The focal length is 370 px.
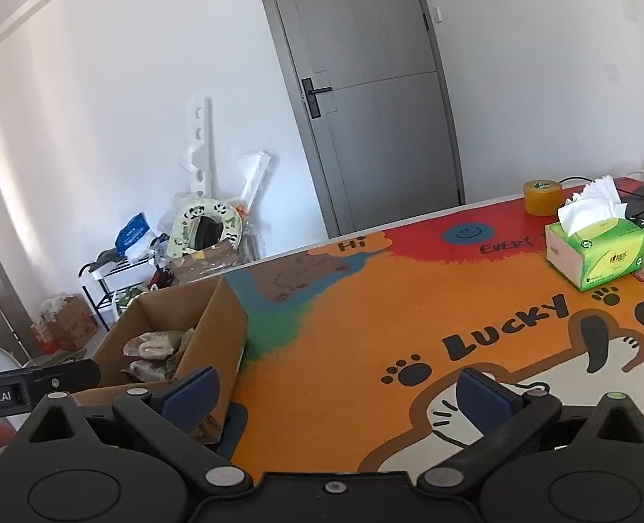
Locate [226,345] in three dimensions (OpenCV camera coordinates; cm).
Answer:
(-11.0, 9.5, 41.0)

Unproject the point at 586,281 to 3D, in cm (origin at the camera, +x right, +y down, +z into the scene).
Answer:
(33.0, 2.1, 38.0)

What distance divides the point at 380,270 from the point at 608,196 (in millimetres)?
368

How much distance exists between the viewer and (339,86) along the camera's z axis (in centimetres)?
185.6

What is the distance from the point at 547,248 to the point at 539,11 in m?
0.916

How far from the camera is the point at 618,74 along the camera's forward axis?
615 mm

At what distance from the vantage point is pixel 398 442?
0.975 feet

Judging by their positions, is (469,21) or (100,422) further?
(469,21)

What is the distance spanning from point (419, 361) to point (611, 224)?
32.0cm

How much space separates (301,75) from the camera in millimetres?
1821

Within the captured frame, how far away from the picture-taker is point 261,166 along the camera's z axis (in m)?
1.926

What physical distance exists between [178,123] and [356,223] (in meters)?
1.184

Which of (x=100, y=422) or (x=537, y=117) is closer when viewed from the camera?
(x=100, y=422)

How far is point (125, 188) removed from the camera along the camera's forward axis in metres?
2.009

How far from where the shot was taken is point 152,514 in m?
0.042

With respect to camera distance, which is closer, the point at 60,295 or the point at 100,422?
the point at 100,422

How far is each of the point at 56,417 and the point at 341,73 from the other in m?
2.054

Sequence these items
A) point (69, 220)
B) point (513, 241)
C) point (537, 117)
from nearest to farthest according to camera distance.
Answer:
point (513, 241) < point (537, 117) < point (69, 220)

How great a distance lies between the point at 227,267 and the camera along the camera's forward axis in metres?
1.893

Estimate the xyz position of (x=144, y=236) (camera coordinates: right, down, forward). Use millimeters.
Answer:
(-1077, -164, 2078)

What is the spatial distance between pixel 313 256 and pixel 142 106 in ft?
5.727

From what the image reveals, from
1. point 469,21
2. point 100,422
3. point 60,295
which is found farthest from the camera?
point 60,295

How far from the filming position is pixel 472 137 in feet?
5.698
